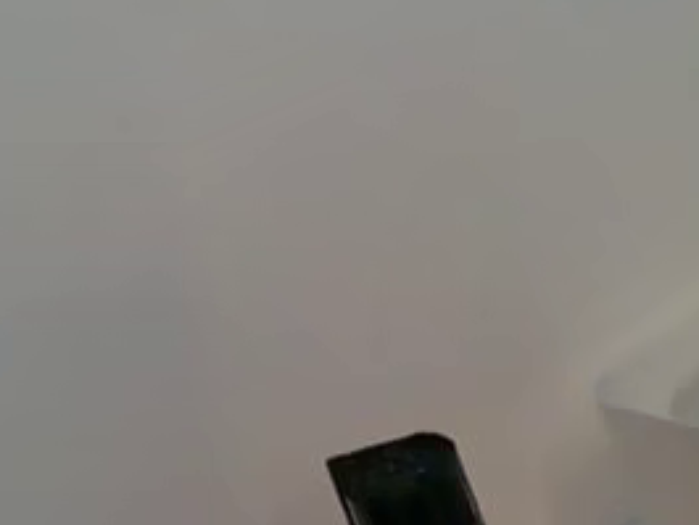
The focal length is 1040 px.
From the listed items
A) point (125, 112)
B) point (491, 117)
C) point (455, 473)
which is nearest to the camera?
point (455, 473)

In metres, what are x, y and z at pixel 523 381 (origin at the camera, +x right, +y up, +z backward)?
(0.091, -0.062, -0.539)

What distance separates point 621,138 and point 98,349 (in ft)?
0.96

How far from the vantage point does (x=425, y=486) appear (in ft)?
1.17

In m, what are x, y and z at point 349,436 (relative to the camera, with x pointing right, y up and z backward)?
(0.000, -0.083, -0.495)

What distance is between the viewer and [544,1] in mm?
522

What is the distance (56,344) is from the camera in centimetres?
42.9

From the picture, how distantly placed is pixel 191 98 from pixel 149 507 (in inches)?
7.01

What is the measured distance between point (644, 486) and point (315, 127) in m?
0.23

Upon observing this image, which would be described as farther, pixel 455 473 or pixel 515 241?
pixel 515 241

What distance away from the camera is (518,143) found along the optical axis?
52.5cm

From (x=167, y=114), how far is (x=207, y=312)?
0.285ft

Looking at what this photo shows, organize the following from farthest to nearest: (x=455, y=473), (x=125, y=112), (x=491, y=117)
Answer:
(x=491, y=117) → (x=125, y=112) → (x=455, y=473)

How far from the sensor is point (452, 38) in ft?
1.64

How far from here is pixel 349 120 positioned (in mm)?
481

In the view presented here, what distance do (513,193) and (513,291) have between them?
0.05 meters

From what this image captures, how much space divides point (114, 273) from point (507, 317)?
0.668 feet

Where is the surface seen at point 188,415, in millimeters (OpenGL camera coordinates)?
(-71, -68, -457)

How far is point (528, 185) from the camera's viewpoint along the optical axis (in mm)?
529

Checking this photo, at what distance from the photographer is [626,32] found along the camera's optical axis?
0.55m

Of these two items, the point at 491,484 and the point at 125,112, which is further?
the point at 491,484

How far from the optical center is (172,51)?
44.2 centimetres
